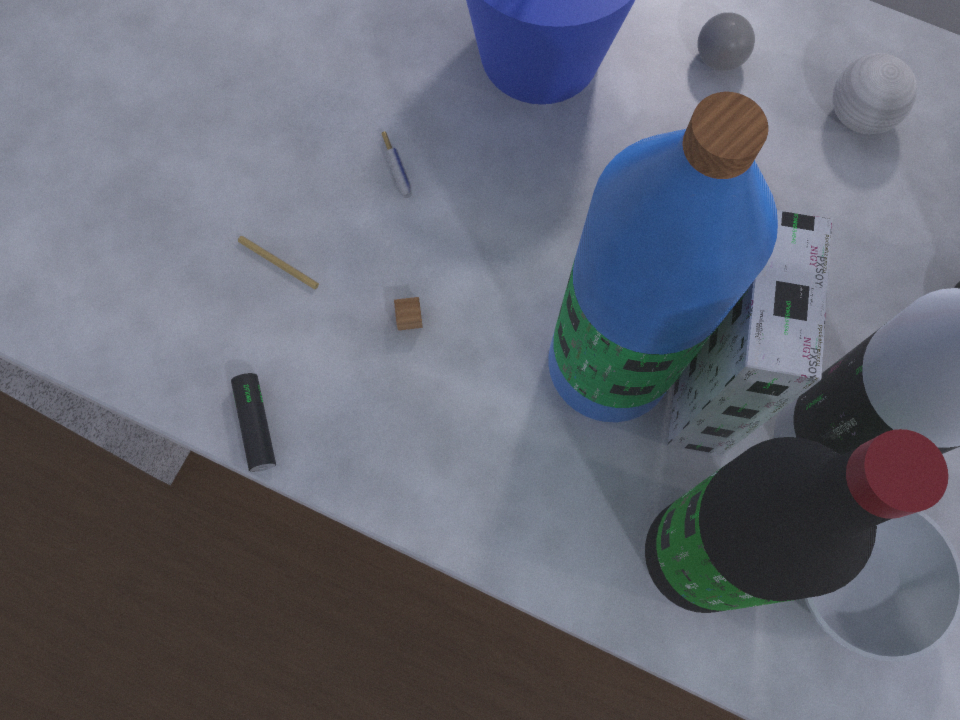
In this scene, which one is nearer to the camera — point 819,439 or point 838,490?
point 838,490

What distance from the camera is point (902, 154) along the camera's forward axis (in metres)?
0.713

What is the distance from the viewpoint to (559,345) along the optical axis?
592mm

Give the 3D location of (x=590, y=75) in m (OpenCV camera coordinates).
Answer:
(0.083, -0.215, 0.704)

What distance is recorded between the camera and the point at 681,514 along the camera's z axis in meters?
0.523

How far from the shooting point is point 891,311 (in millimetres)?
675

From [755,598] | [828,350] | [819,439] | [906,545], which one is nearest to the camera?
[755,598]

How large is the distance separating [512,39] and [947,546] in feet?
1.420

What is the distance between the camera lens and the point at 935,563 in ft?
1.962

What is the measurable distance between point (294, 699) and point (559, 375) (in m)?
1.061

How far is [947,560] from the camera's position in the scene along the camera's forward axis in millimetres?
589

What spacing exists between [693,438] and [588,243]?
0.699ft

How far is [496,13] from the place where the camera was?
60.8cm

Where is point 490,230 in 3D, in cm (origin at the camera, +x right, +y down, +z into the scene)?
(0.8, -9.6, 68.9)

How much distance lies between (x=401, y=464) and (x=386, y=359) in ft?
0.249

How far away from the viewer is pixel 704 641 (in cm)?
60.4
